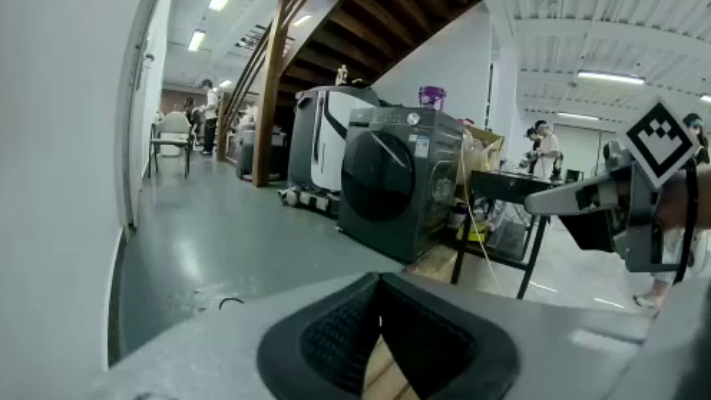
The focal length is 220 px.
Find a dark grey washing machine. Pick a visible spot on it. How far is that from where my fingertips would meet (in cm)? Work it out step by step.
Where the fingertips would meet: at (391, 269), depth ≈ 11.0 cm
Dark grey washing machine: at (402, 155), depth ≈ 108.7 cm
Forward = object depth − fingertip depth = 108.7 − 11.0 = 97.7 cm
Right of the fingertips ≈ 12.0 cm
Down from the fingertips ≈ -12.8 cm
Straight-line distance = √(forward² + right² + down²) = √(97.7² + 12.0² + (-12.8)²) = 99.3 cm
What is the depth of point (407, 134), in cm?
108.9
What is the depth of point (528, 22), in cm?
219.7
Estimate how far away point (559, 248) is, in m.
2.225
